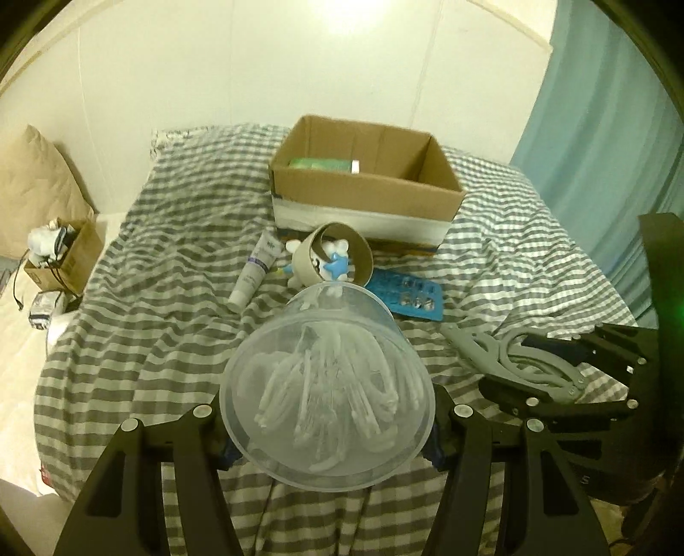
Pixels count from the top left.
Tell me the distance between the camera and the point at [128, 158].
It's roughly 427 mm from the lens.
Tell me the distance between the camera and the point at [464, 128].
It's roughly 469 mm from the lens.
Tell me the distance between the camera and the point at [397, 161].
It's roughly 386 mm from the lens.
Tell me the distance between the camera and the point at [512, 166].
It's roughly 544 mm from the lens.
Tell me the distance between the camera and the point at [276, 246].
It's roughly 309 mm from the lens.
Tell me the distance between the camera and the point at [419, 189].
It's roughly 243 mm from the lens.
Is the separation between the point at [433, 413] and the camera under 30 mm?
No.
